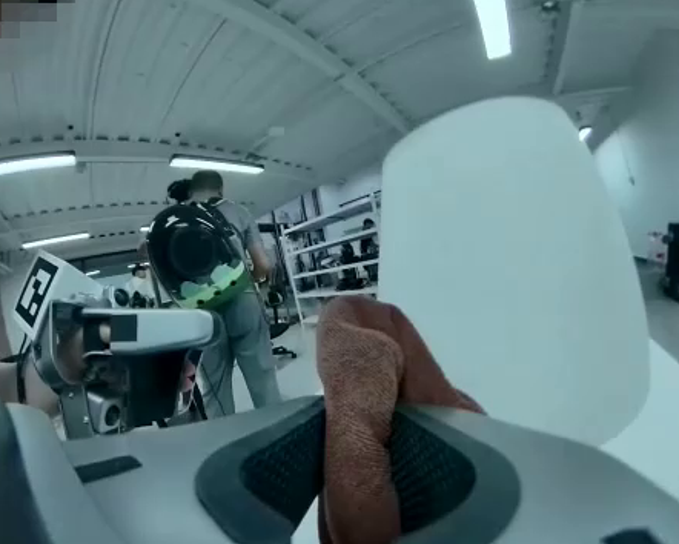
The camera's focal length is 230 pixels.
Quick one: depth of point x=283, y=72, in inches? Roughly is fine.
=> 71 inches
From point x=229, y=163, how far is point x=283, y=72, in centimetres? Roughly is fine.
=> 123 centimetres
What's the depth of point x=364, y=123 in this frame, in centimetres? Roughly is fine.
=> 295 centimetres
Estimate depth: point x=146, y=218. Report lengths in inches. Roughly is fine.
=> 157 inches
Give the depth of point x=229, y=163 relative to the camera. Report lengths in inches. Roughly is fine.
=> 102 inches
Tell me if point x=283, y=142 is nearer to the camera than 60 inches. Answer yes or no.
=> no
